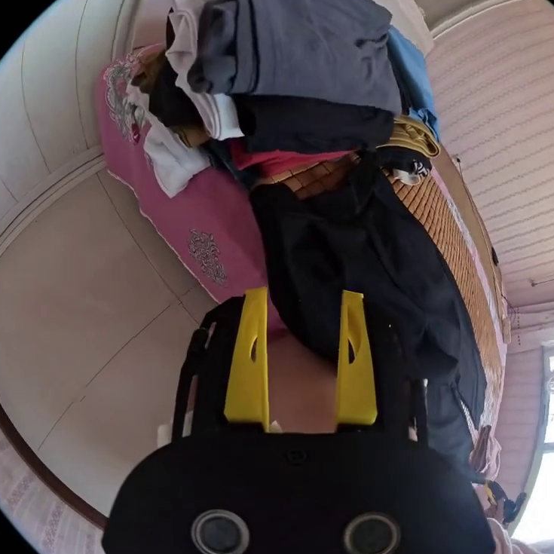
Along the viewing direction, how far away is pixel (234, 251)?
The depth is 12.6 in.
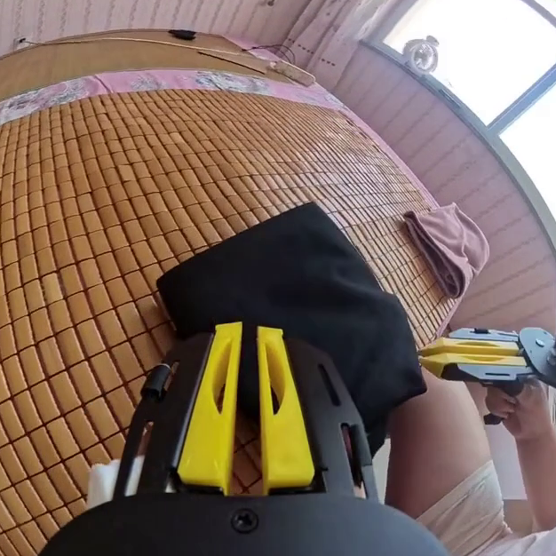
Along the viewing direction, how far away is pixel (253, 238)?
The depth is 11.8 in.
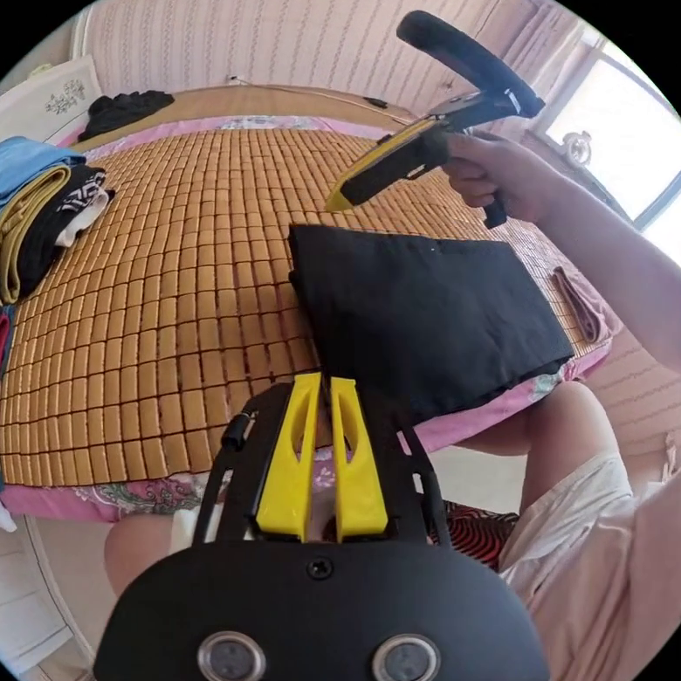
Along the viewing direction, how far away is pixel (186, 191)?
The depth is 14.0 in.
